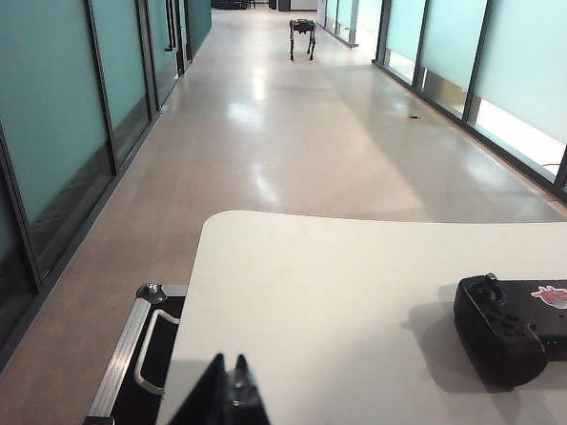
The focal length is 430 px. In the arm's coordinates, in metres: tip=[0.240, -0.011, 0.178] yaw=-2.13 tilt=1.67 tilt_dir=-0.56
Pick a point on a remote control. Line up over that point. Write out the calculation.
Remote control: at (510, 324)
Spot straight below the gripper: below the picture
Error right in the picture ≈ 0.204 m
Error up in the picture ≈ 0.222 m
Picture right, in the arm's axes = (cos(yaw), sin(yaw)) = (cos(-2.13), sin(-2.13)) = (-0.531, -0.848)
Picture up, in the arm's axes = (-sin(yaw), cos(yaw)) = (0.848, -0.531)
Move = error right × picture right + error up × picture up = 0.204 × (-0.531, -0.848) + 0.222 × (0.848, -0.531) = (0.080, -0.291) m
New position = tip + move = (0.240, -0.011) + (0.080, -0.291) = (0.320, -0.302) m
Distance to move = √(0.080² + (-0.291)²) = 0.302 m
Already lined up (within 0.02 m)? 0.302 ≥ 0.02, so no
